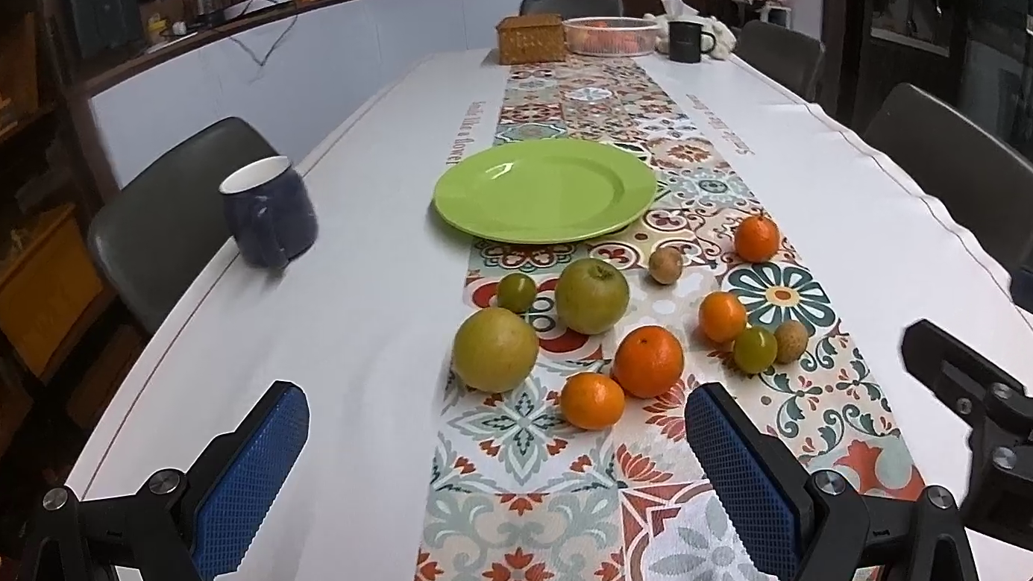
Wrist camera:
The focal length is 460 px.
Comparing the green plate and the table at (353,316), the more distant object is the green plate.
Comparing the green apple and the larger orange, the more distant object is the green apple.
Comparing the patterned runner and the yellow-green pear, the more distant object is the yellow-green pear.
A grasp on the green apple requires a jaw opening of about 48 mm.
